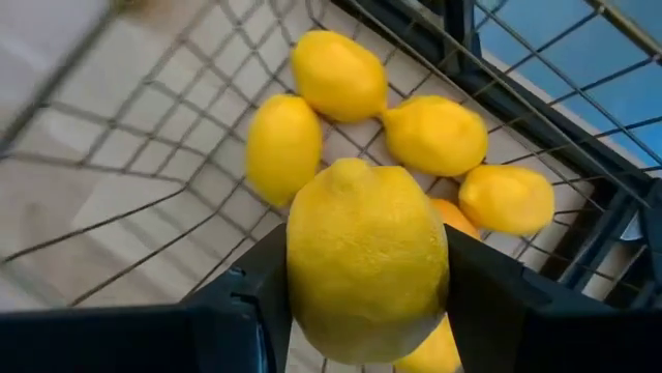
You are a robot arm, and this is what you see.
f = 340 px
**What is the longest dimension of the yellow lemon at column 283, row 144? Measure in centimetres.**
7.0 centimetres

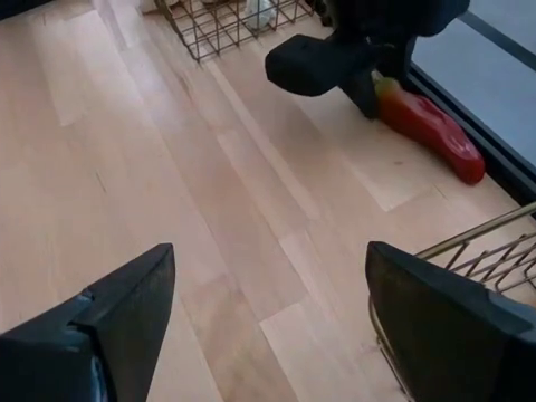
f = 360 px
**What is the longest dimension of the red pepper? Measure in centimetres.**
11.7 centimetres

